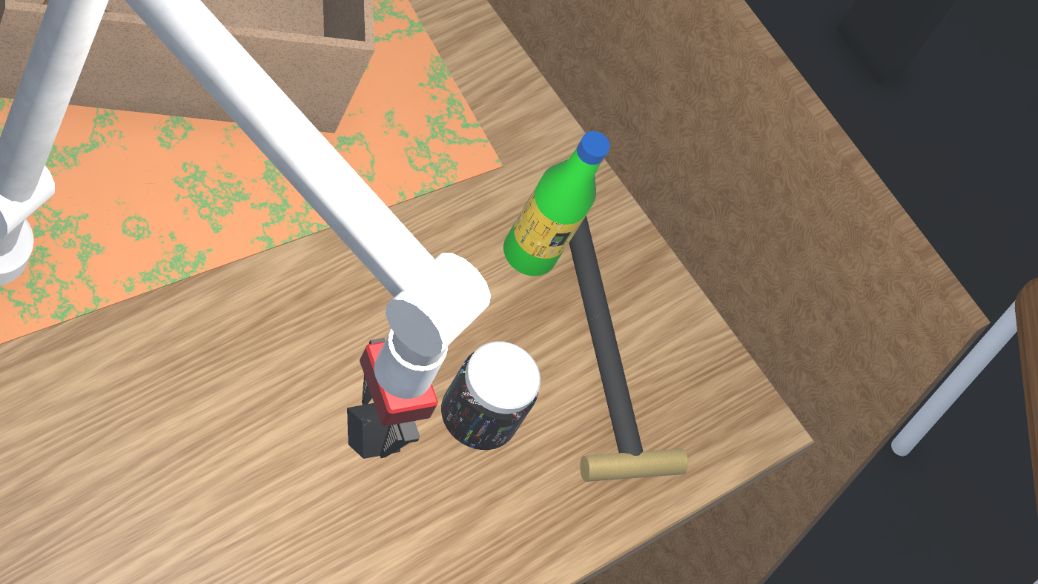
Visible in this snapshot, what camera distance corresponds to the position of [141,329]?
142.78 inches

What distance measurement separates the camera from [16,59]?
3.639m

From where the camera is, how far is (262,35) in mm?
3626

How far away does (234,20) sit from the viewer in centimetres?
382.7

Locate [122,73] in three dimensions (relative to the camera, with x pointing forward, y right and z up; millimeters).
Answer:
(3673, -408, 225)

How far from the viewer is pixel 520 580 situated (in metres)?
3.617

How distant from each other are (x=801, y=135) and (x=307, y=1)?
21.87 inches

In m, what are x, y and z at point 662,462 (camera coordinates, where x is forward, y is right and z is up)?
(3.700, 0.149, -0.177)

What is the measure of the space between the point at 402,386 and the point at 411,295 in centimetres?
13.6

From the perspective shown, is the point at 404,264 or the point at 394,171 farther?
the point at 394,171

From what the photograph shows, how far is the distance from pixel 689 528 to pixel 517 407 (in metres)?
0.862

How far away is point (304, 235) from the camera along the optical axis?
3730 mm

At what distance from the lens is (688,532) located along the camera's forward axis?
4420 millimetres

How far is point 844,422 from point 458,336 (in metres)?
0.542

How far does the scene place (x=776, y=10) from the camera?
5221mm

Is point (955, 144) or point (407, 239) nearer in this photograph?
point (407, 239)

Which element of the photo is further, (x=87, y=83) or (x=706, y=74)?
(x=706, y=74)
